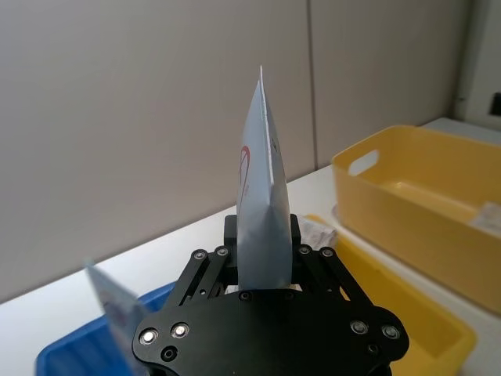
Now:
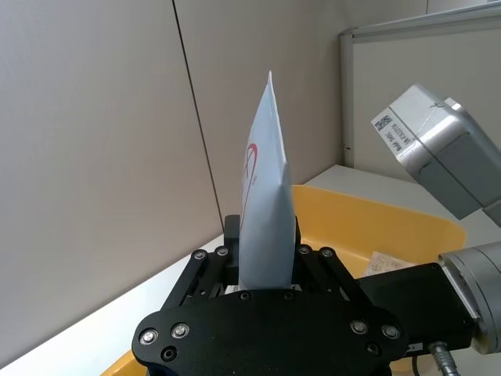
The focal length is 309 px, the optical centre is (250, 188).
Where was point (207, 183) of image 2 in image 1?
[309, 119]
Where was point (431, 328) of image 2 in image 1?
out of view
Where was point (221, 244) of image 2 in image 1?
[315, 181]
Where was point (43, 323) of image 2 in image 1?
[162, 224]
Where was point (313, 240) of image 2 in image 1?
[413, 187]
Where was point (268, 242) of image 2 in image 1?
moved
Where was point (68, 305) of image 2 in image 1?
[181, 213]
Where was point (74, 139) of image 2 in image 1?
[202, 59]
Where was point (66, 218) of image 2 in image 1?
[188, 134]
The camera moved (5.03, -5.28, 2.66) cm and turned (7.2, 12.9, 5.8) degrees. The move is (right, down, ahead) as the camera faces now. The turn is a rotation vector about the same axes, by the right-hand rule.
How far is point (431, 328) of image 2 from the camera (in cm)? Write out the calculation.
Same point in image 1: out of view, so can't triangulate
Depth by eye ≈ 16.7 cm
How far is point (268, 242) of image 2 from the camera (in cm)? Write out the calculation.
Same point in image 1: it moved, so can't triangulate
Depth by eye ≈ 11.8 cm
